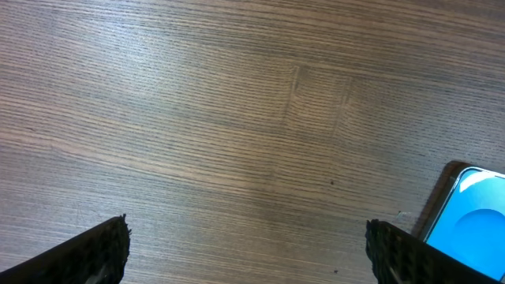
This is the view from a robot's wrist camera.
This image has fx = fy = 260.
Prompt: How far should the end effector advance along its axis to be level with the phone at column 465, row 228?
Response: about 72 mm

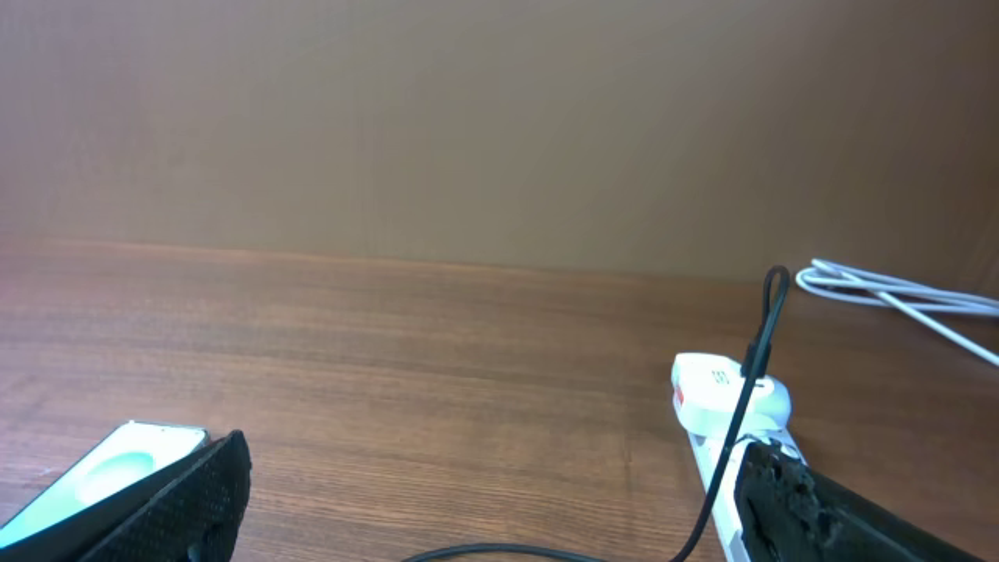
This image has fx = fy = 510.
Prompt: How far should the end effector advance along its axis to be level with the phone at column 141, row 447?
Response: about 186 mm

